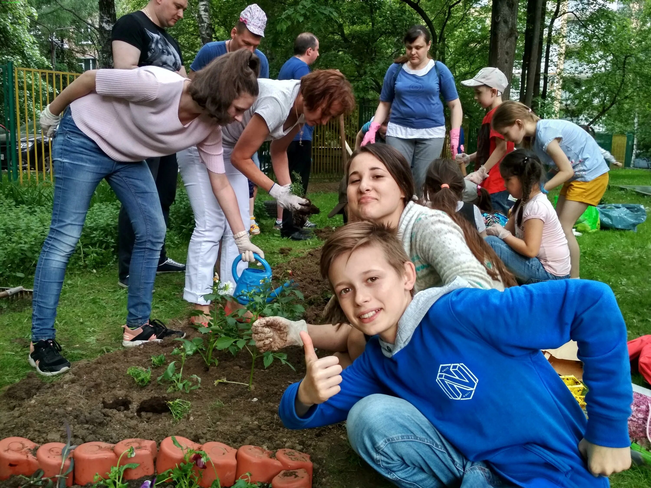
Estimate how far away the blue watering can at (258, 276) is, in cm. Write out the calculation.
Edges: (235, 282), (289, 282)
Physical size ~ 27.2 cm
Apparent size = 289 - 235 = 54 px
Focal length ~ 550 px
Depth = focal length * physical size / apparent size = 550 * 27.2 / 54 = 277.0 cm
